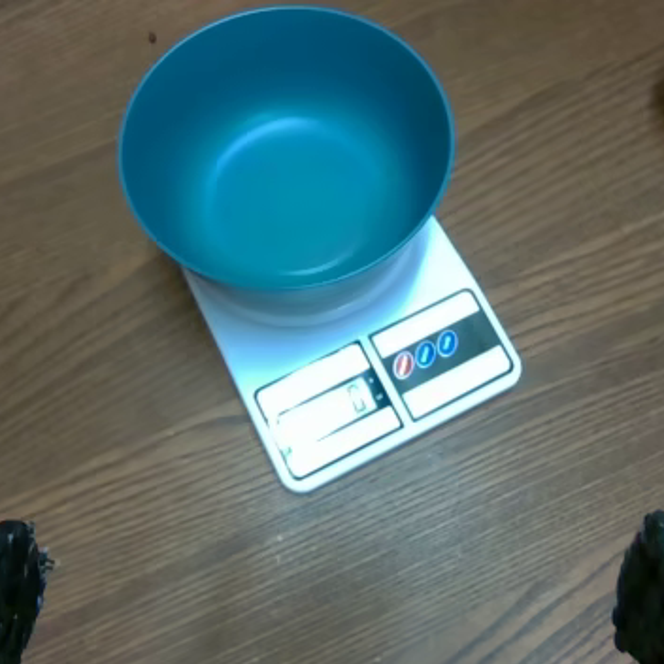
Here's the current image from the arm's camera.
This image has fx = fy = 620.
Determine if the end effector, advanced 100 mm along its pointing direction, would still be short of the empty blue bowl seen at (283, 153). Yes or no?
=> yes
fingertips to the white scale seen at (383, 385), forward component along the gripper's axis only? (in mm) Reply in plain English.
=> 229 mm from the fingertips.
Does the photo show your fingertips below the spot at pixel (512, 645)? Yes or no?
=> No.
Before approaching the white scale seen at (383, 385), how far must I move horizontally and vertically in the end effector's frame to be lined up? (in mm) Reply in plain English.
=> It's 25 mm right and 103 mm down in the gripper's frame.
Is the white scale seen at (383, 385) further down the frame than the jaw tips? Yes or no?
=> No.
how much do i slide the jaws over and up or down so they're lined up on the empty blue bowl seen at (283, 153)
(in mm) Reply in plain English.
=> It needs 34 mm left and 11 mm up.
